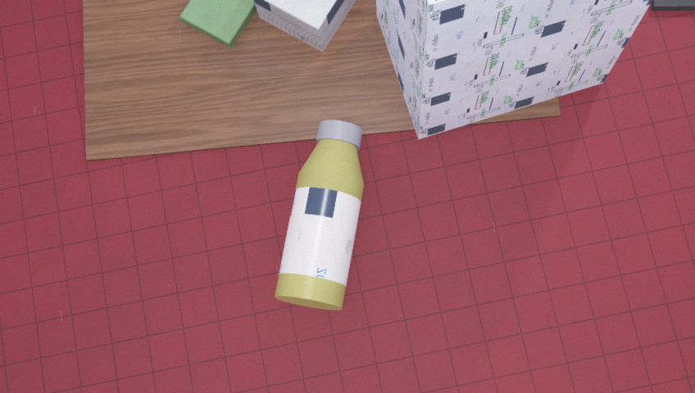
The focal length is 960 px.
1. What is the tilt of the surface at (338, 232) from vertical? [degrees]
55°.
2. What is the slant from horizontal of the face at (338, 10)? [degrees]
90°.
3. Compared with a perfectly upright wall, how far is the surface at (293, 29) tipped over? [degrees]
0°.
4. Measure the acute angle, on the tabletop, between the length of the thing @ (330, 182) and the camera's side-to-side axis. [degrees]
80°.
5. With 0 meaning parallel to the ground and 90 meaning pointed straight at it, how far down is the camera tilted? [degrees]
76°.
